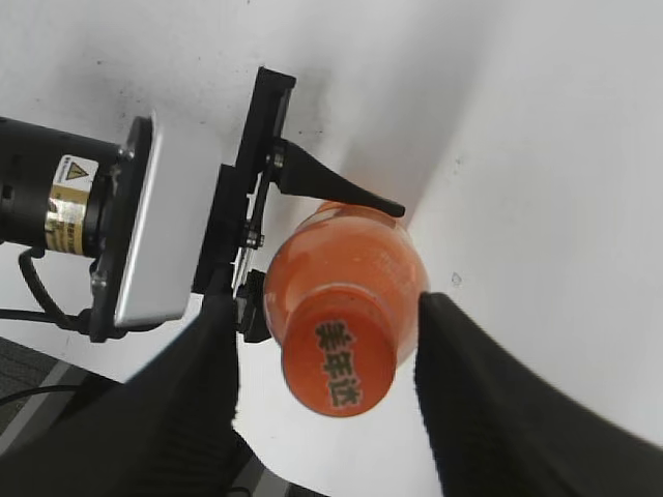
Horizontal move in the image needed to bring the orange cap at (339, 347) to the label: left.
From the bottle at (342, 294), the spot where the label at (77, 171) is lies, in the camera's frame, 10.8 centimetres to the left, 3.9 centimetres up and 9.4 centimetres forward.
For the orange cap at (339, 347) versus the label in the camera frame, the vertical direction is down.
